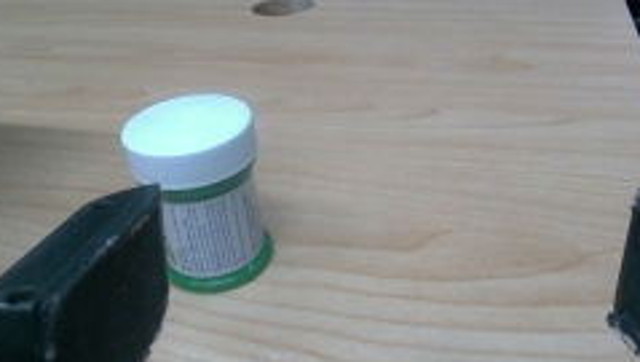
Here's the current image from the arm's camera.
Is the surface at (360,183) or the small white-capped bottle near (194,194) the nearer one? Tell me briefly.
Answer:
The small white-capped bottle near (194,194) is closer to the camera.
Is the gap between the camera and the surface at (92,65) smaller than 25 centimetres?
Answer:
no
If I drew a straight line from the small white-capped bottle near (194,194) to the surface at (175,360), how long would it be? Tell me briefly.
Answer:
About 4.9 centimetres, straight-line.
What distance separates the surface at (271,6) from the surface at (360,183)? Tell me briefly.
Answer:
26.8 centimetres
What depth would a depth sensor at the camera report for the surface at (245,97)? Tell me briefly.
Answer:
Looks like 32.5 centimetres.
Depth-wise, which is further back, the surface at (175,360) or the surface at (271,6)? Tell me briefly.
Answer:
Probably the surface at (271,6).
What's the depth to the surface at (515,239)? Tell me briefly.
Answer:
The surface at (515,239) sits about 20.4 centimetres away.
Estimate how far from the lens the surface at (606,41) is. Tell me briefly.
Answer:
I'd estimate 35.3 centimetres.
